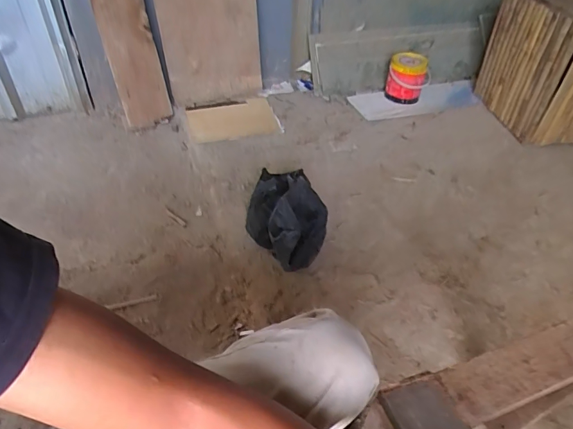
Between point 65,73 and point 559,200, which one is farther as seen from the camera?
point 65,73

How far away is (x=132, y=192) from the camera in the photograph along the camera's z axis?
131.5cm

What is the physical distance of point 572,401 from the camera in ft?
2.646

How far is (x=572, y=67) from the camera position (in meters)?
1.316

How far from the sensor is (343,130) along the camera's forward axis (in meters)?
1.586

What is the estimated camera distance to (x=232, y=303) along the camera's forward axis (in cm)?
98.5

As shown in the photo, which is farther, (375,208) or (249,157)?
(249,157)

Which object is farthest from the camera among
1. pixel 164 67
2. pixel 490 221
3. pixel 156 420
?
pixel 164 67

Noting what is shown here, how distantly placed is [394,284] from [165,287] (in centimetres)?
57.0

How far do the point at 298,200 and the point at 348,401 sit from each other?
0.579 meters

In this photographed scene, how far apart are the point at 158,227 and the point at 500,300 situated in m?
0.929

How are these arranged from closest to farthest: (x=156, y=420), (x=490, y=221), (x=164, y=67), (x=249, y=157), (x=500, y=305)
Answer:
(x=156, y=420) → (x=500, y=305) → (x=490, y=221) → (x=249, y=157) → (x=164, y=67)

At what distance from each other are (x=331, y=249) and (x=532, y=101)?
971 millimetres

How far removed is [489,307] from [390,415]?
0.702m

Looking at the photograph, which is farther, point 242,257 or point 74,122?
point 74,122

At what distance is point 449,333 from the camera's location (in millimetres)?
918

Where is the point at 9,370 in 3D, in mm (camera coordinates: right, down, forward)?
(-152, 86, 225)

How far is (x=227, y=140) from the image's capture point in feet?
4.925

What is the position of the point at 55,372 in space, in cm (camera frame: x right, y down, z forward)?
(-13.7, 9.4, 24.2)

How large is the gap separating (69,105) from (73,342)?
1.656 metres

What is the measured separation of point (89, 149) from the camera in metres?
1.486

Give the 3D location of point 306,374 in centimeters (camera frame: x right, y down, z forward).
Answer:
(1.8, 14.8, 37.6)

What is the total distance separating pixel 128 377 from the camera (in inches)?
10.56
